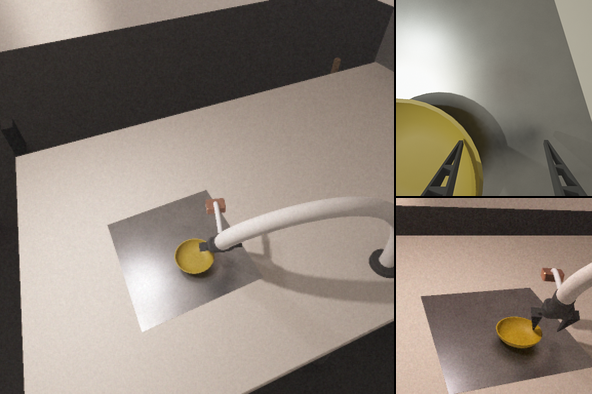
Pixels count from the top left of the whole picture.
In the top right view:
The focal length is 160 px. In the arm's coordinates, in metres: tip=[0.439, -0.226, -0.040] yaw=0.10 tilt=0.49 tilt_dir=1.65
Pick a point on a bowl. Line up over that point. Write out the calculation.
Bowl: pixel (431, 149)
Going straight down, the gripper lands at: (503, 134)
Offset right in the picture ~ -0.065 m
Offset up in the picture ~ -0.012 m
Picture right, in the arm's axes = (cos(yaw), sin(yaw)) = (cos(0.10), sin(0.10)) = (0.995, 0.100)
Picture up, in the arm's axes = (-sin(yaw), cos(yaw)) = (-0.100, 0.995)
Move = offset right * picture right + offset up * picture up = -0.065 * (0.995, 0.100) + (-0.012) * (-0.100, 0.995) = (-0.063, -0.018) m
Target = tip + move = (0.439, -0.226) + (-0.063, -0.018) = (0.376, -0.244) m
Distance to move = sqrt((-0.063)**2 + (-0.018)**2) = 0.066 m
Lined up before moving (within 0.02 m)? 0.066 >= 0.02, so no
